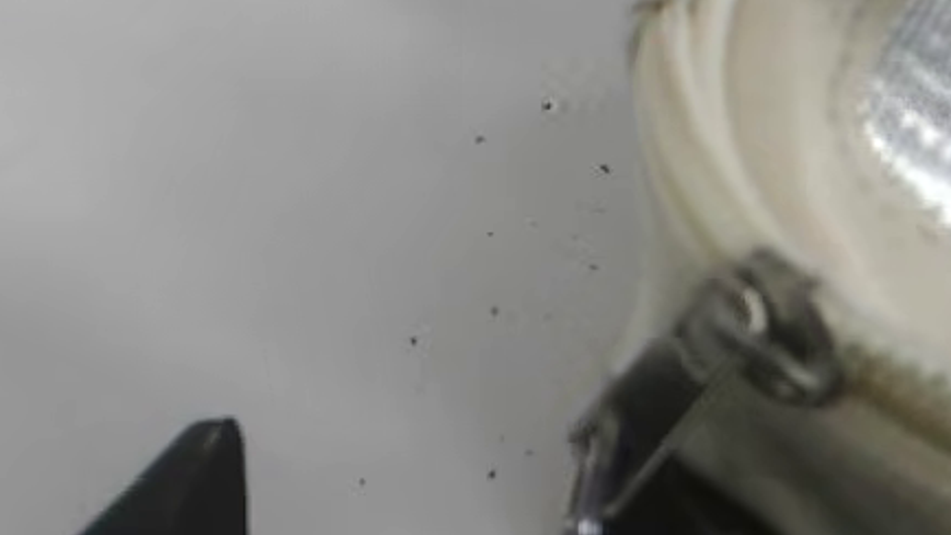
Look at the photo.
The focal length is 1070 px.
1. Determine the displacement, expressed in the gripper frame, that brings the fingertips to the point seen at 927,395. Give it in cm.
3.5 centimeters right, 3.2 centimeters up, 3.4 centimeters back
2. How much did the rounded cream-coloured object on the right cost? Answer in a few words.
Can't tell from the photo.
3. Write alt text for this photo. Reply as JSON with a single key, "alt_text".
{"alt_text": "Blurry close-up of a pale grey surface dotted with small dark specks, with a rounded cream-coloured object and a dark metal-looking part on the right."}
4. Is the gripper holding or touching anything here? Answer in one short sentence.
It's too blurry and close-up to tell whether the gripper is holding or touching anything.
